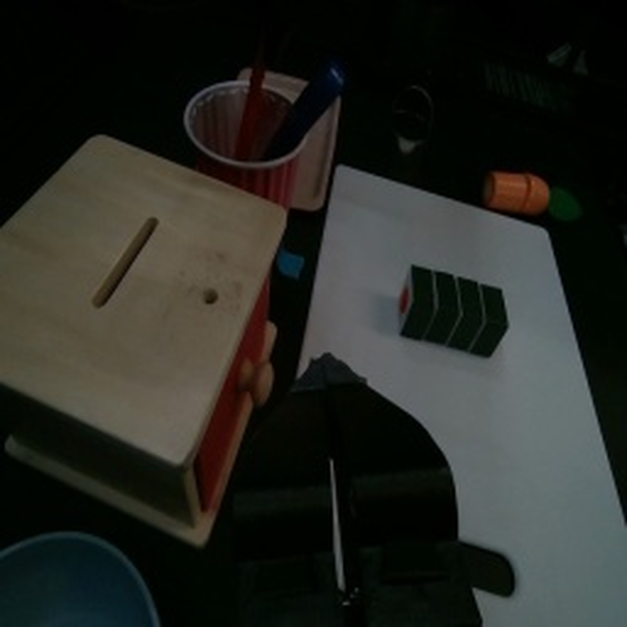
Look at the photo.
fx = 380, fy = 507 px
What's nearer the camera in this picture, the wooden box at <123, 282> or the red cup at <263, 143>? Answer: the wooden box
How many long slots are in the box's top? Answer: There is one long slot.
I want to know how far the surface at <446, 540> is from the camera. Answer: 7.0 cm
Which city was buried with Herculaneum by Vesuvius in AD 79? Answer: Pompeii
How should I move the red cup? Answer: Keep it upright so nothing spills out
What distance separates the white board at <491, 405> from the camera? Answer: 34.3 cm
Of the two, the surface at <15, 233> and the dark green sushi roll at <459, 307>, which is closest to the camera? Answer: the surface at <15, 233>
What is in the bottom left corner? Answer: A blue-grey bowl
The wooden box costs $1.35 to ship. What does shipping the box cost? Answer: $1.35
